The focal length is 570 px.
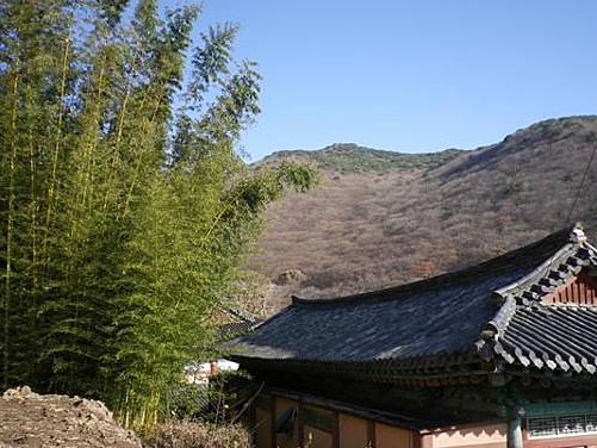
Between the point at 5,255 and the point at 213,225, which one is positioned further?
the point at 213,225

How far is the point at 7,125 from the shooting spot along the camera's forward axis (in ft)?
20.0

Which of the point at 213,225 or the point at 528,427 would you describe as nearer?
the point at 528,427

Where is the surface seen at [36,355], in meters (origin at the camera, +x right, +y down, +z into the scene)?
(-2.82, 1.42, 6.16)

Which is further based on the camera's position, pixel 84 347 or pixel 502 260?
pixel 502 260

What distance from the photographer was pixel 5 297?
593 centimetres

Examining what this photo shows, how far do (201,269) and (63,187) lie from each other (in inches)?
70.3

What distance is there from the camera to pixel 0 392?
6.55m

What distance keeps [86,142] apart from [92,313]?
5.97ft

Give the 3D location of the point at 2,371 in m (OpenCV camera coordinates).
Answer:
(-3.37, 1.68, 6.54)

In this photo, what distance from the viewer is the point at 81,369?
613 cm

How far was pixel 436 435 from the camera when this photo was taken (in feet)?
17.1

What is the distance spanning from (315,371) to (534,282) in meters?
3.32

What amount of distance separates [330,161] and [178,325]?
208ft

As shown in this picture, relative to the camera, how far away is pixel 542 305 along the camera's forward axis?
20.5 ft

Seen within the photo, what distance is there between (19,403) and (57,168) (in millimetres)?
2499

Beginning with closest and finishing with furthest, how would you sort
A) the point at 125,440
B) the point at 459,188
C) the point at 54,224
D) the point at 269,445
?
the point at 125,440, the point at 54,224, the point at 269,445, the point at 459,188

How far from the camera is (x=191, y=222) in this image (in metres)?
6.34

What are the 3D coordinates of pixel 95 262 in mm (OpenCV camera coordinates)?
(-2011, 384, 5677)

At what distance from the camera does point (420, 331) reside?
673 centimetres

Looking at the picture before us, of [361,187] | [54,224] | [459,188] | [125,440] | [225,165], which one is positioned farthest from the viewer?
[361,187]

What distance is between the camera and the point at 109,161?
6503mm

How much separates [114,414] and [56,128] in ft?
10.9
